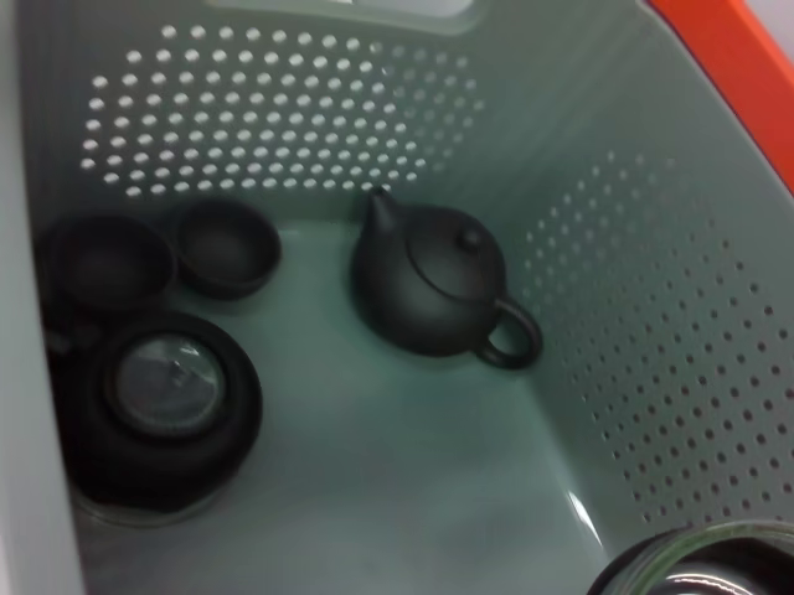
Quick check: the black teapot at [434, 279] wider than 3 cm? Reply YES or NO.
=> YES
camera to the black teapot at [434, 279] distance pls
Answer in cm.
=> 34.6 cm or so.
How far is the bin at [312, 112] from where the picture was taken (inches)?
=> About 12.6 in.
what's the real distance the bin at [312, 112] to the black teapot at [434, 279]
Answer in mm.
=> ~92 mm
